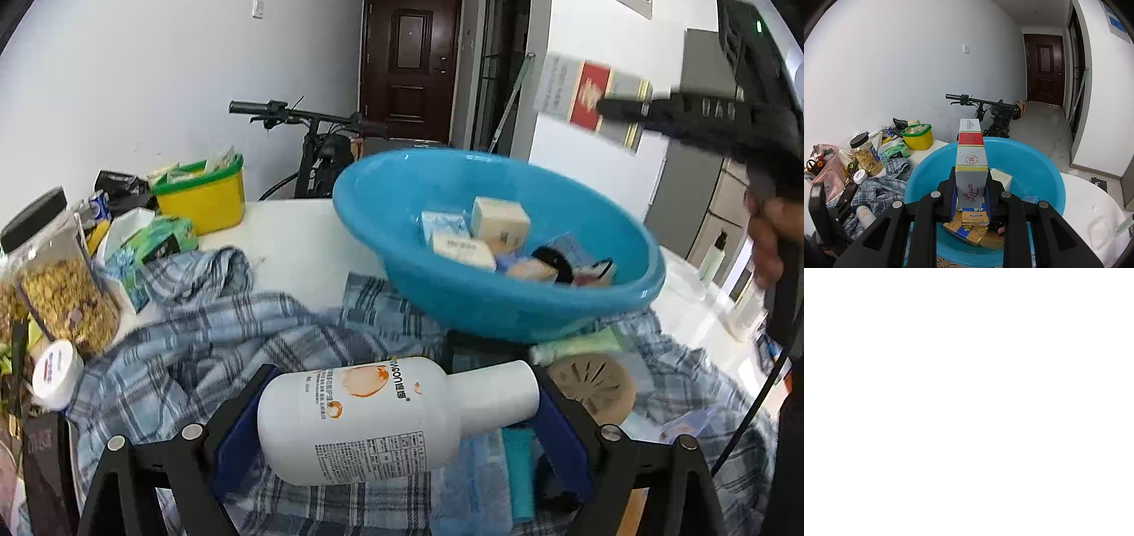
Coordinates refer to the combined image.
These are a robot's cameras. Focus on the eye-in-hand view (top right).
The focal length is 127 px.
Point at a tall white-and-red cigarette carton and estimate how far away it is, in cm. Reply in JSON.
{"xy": [970, 163], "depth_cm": 8.7}
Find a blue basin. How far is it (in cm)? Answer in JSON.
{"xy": [1041, 165], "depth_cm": 27.3}
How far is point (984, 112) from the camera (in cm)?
86.3
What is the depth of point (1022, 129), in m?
2.16
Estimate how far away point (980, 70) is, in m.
1.38
